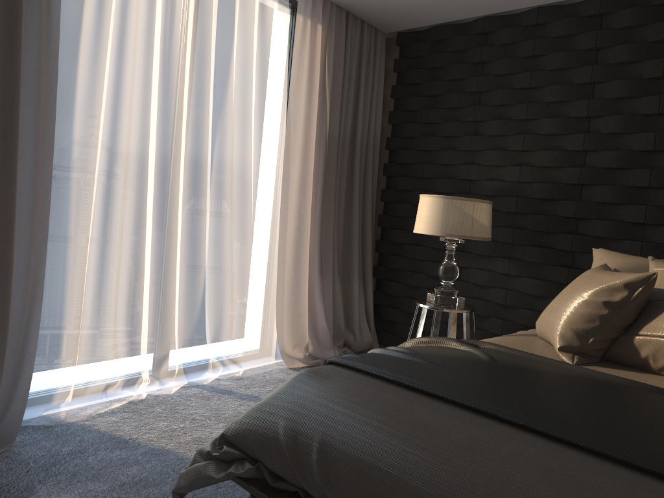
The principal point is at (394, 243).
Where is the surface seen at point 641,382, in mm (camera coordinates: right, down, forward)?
(786, 445, 1817)

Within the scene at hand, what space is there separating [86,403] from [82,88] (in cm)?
150

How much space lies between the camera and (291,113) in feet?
12.1

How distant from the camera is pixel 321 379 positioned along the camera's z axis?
5.95 feet

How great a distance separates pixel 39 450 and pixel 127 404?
1.97 feet

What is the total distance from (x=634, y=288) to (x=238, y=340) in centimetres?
243

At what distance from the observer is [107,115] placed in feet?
9.01

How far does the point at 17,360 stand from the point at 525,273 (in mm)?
2707

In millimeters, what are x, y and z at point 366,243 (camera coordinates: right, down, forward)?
(-221, 1, 4385)

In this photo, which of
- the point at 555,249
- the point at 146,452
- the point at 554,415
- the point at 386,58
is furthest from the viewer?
the point at 386,58

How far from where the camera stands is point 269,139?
141 inches

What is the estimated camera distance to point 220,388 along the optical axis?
331 cm

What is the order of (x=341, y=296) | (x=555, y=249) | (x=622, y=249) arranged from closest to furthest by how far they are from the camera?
1. (x=622, y=249)
2. (x=555, y=249)
3. (x=341, y=296)

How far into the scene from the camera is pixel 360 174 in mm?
4331

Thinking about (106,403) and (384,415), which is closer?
(384,415)

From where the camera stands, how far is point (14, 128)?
2254 millimetres

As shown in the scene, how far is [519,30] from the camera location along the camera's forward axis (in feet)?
12.0

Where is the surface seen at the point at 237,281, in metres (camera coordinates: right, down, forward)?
(-0.97, 0.24, 3.53)

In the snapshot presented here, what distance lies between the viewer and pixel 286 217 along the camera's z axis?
3765mm

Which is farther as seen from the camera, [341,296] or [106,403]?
[341,296]

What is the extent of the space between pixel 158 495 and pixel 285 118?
2378 millimetres

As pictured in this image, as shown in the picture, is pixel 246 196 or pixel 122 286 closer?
pixel 122 286

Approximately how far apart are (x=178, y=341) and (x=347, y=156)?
1.75 m
